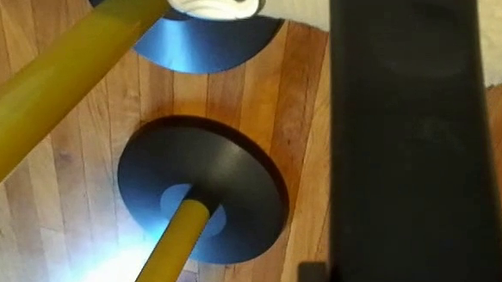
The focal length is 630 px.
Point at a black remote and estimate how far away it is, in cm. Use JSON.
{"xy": [418, 163], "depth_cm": 17.3}
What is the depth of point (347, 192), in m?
0.169
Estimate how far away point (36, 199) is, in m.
1.431
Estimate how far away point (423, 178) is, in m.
0.172
